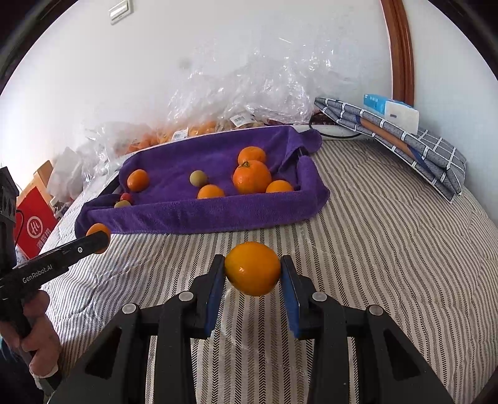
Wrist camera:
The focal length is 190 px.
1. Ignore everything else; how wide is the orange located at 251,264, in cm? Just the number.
3.4
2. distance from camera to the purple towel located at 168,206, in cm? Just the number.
18.6
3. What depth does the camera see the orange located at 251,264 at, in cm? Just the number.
10.5
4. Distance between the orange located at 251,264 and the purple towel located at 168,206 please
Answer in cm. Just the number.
12.4
